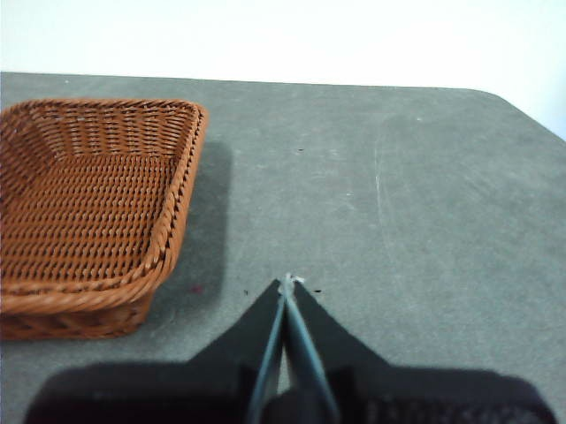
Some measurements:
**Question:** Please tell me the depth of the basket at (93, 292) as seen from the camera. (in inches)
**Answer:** 8.2 in.

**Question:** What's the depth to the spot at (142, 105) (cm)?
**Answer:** Somewhere near 42.0 cm.

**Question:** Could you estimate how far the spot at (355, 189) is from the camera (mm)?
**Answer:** About 428 mm from the camera.

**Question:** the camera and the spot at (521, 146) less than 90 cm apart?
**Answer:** Yep

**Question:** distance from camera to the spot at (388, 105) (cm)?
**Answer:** Around 66.8 cm.

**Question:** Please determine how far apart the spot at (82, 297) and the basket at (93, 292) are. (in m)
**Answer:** Around 0.005 m, point to point.

